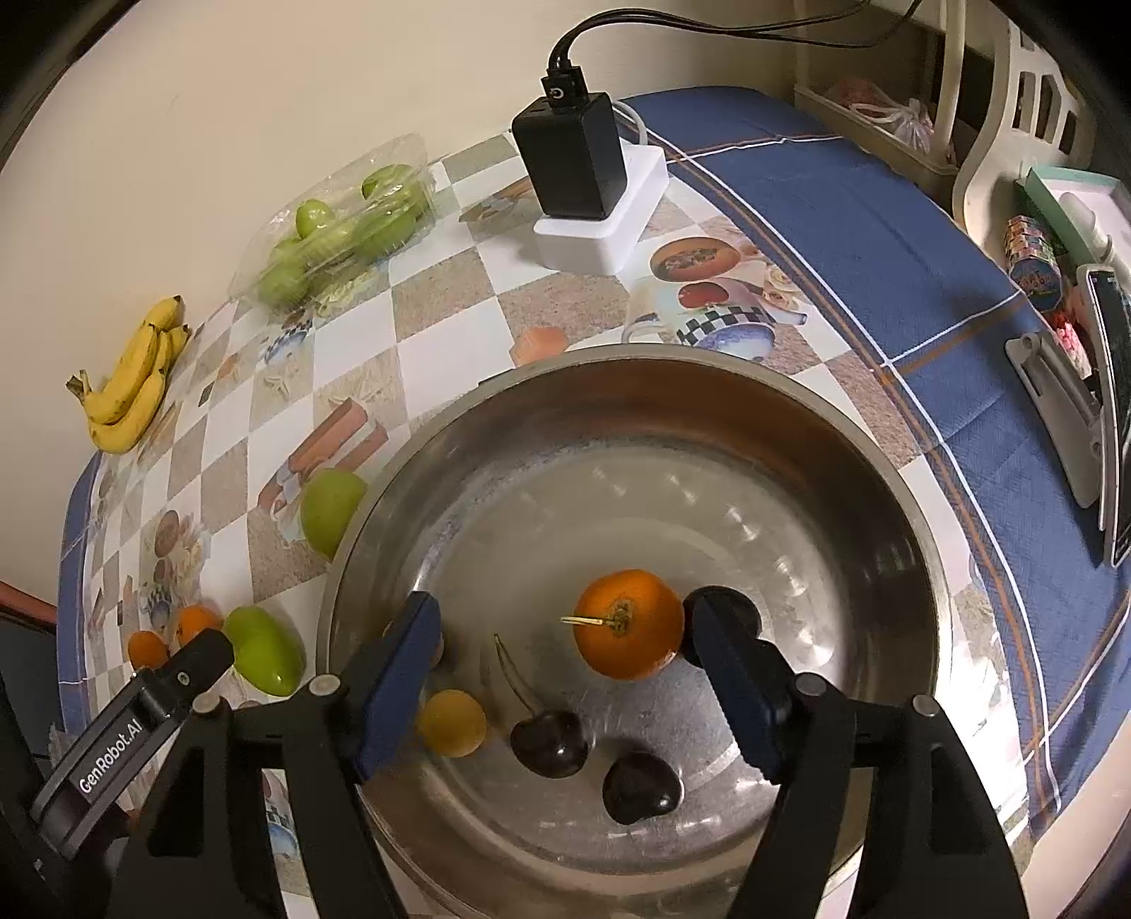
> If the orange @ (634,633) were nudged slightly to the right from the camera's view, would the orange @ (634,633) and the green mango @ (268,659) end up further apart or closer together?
further apart
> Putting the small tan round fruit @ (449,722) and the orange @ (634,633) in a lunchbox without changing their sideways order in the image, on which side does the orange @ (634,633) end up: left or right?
right
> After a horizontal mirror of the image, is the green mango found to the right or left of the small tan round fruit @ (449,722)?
right
